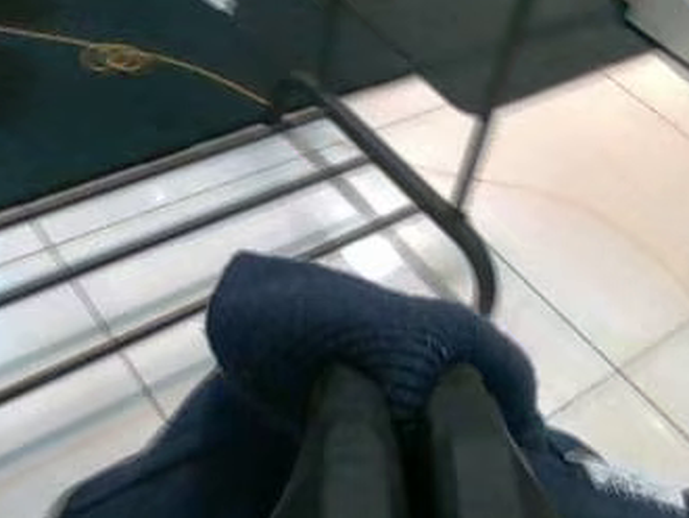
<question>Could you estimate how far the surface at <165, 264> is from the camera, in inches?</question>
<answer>about 42.1 in</answer>
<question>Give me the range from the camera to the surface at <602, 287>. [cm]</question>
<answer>about 120.6 cm</answer>
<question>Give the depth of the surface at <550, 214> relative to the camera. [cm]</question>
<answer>about 128.7 cm</answer>
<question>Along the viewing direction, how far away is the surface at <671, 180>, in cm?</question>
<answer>about 141.4 cm</answer>
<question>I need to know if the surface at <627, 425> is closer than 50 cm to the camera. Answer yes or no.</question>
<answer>no</answer>
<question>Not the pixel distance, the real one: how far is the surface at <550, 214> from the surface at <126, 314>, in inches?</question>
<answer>about 25.7 in</answer>
